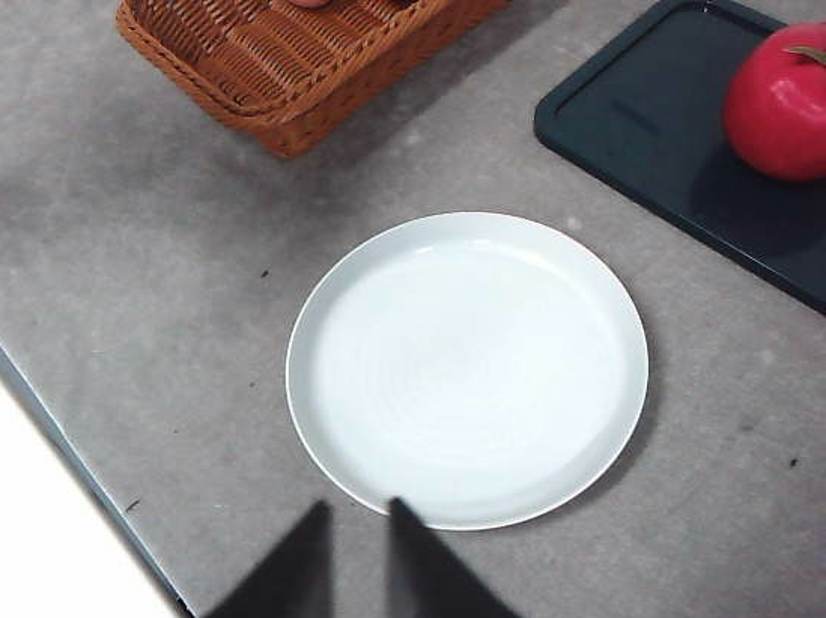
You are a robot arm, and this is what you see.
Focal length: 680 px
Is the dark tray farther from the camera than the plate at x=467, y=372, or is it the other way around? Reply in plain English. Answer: Probably the dark tray.
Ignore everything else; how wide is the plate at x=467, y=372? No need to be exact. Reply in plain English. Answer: Looks like 18 centimetres.
